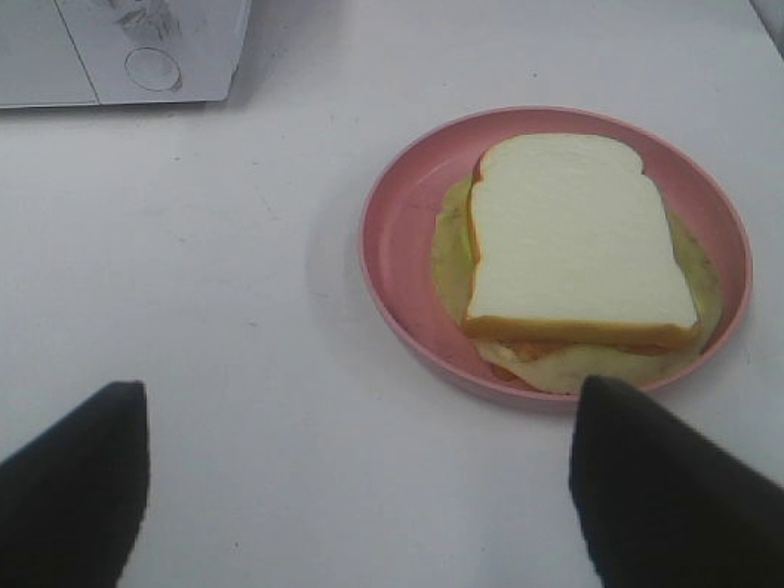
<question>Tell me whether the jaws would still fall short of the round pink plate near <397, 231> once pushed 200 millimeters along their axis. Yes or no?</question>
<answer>yes</answer>
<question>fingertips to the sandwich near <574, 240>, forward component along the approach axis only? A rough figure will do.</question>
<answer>About 252 millimeters, forward only.</answer>
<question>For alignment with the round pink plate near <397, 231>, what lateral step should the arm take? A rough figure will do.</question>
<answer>Just about 30 millimeters right.</answer>
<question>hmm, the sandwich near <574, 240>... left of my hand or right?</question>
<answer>Going by the photo, right.</answer>
